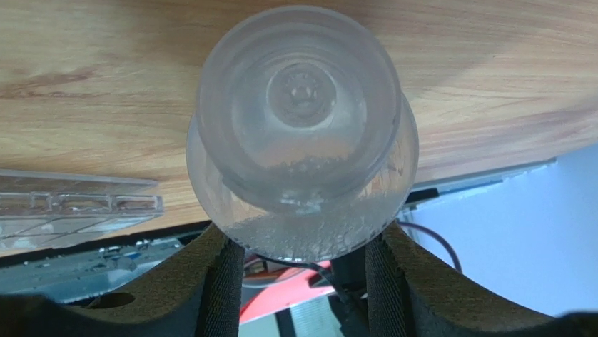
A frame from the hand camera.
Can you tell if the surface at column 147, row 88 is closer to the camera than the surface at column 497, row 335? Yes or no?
No

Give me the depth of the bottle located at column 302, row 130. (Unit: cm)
Around 8.3cm

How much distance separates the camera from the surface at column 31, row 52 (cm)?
Around 7.0cm

